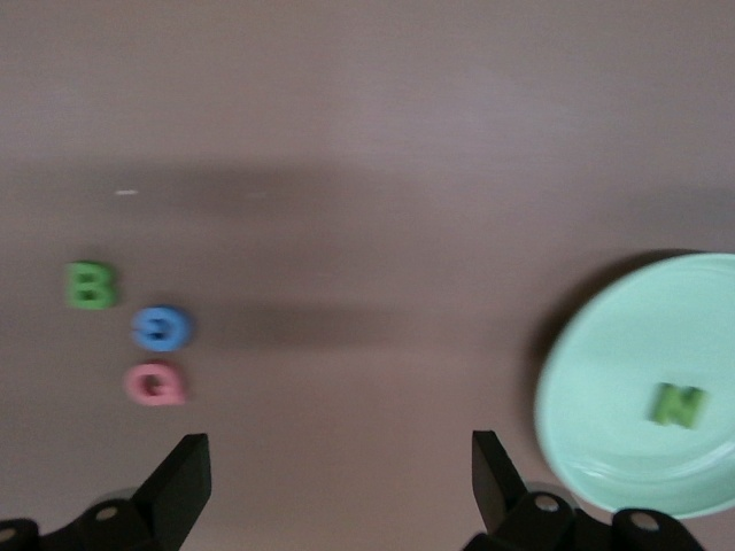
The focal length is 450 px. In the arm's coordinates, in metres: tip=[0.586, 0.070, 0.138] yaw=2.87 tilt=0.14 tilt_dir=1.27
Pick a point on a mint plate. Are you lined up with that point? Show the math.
Mint plate: at (609, 395)
Going straight down, the gripper lands at: (352, 314)
Offset right in the picture ≈ 0.182 m
Offset up in the picture ≈ -0.064 m
Picture right, in the arm's axes = (cos(yaw), sin(yaw)) = (cos(2.87), sin(2.87)) = (-0.963, 0.268)
Picture up, in the arm's axes = (-sin(yaw), cos(yaw)) = (-0.268, -0.963)
Move = offset right × picture right + offset up × picture up = 0.182 × (-0.963, 0.268) + (-0.064) × (-0.268, -0.963) = (-0.158, 0.110) m
Target = tip + move = (0.586, 0.070) + (-0.158, 0.110) = (0.428, 0.180) m
Length of the move = √((-0.158)² + 0.110²) = 0.193 m
Lined up (within 0.02 m)? 0.193 ≥ 0.02, so no
